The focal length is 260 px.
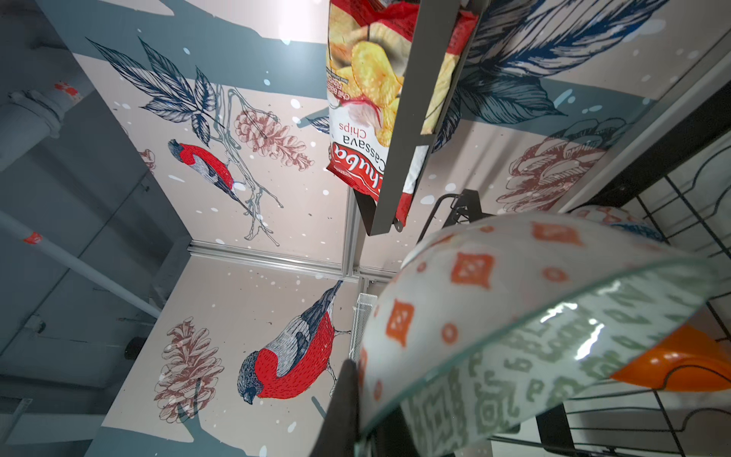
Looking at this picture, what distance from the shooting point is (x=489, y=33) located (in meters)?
0.357

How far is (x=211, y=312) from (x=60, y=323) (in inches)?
106.98

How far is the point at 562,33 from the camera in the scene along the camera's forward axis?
34.6 cm

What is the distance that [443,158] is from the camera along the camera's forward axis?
52.3 centimetres

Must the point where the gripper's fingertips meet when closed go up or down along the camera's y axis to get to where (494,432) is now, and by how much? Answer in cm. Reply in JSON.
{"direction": "down", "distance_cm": 4.4}

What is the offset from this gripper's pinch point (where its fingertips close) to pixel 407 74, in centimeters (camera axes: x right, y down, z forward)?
(4.2, -18.2, 14.6)

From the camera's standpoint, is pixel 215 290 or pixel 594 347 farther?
pixel 215 290

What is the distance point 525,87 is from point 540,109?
48 millimetres

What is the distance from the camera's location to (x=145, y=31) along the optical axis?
1.346 ft

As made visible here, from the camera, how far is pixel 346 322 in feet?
2.628

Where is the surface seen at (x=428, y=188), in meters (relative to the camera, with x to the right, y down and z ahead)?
(0.147, -0.077, 0.586)

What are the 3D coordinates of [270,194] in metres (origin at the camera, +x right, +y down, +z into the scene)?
(-0.244, -0.073, 0.665)

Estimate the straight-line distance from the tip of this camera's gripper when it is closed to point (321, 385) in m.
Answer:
0.719

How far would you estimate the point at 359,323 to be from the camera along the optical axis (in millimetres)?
730

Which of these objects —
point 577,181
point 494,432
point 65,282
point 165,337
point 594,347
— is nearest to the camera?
point 594,347

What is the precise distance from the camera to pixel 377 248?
792 millimetres

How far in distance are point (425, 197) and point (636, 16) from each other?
39.4 cm

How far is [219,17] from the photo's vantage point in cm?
38.3

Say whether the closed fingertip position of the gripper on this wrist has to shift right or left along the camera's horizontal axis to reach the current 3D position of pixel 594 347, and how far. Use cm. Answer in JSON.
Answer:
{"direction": "right", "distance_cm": 9.4}

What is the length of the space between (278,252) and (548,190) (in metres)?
0.761

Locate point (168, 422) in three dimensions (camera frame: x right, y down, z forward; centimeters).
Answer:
(-47.7, 45.1, 62.5)

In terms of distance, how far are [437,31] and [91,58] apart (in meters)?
0.606

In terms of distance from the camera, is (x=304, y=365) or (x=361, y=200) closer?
(x=361, y=200)

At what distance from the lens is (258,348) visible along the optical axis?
0.734 metres

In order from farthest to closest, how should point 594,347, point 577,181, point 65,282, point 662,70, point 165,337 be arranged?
1. point 65,282
2. point 165,337
3. point 577,181
4. point 662,70
5. point 594,347

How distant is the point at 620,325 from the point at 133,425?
0.927 meters

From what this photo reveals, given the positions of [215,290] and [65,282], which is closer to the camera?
[215,290]
